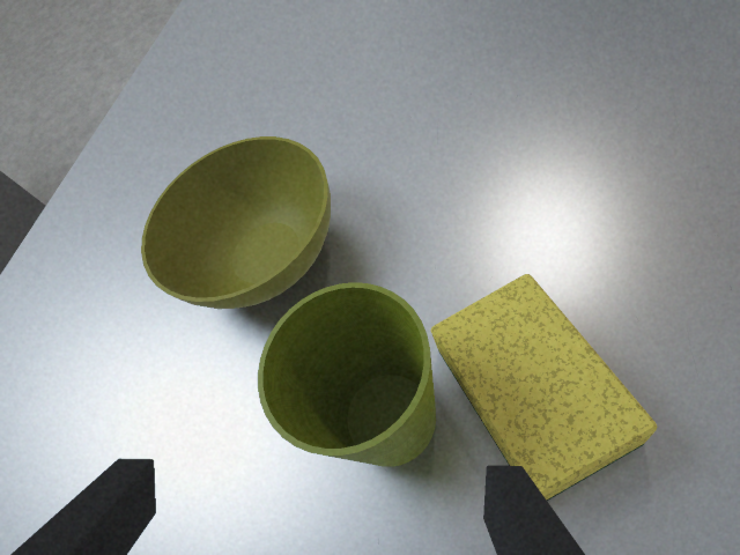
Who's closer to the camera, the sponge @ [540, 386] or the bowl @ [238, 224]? sponge
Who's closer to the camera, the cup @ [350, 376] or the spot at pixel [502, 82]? cup @ [350, 376]
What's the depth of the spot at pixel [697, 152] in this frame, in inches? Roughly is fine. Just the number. 14
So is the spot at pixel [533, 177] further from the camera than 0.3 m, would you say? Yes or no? Yes
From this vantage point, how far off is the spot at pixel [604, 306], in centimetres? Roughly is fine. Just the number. 32
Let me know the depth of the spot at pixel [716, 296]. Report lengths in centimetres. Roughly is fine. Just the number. 30
